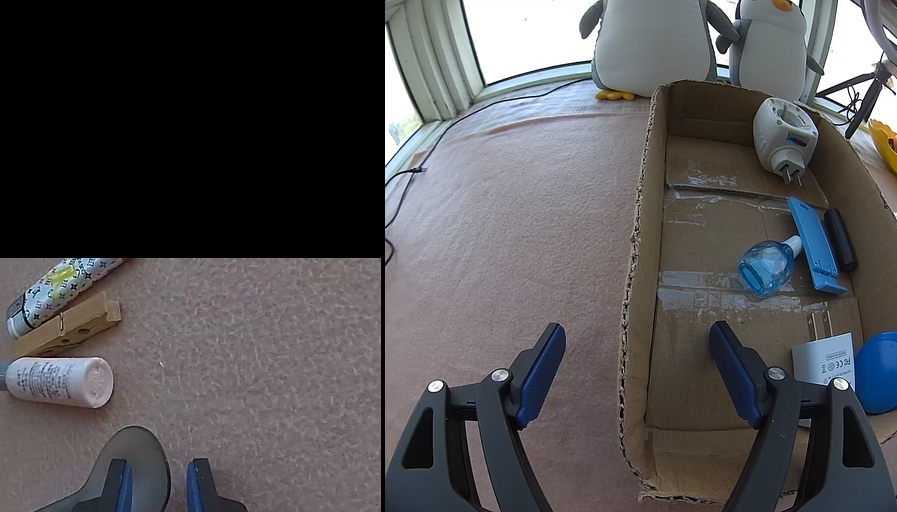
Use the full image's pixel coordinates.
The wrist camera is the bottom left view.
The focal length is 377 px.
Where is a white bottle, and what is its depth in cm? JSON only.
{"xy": [56, 382], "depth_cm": 14.3}
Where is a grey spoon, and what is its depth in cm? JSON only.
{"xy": [142, 480], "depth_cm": 12.5}
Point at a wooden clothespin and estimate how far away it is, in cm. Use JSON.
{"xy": [68, 331], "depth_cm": 15.9}
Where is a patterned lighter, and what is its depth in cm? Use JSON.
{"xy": [74, 276], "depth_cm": 16.8}
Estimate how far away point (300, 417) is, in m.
0.114
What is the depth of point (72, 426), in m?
0.160
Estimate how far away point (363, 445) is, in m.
0.102
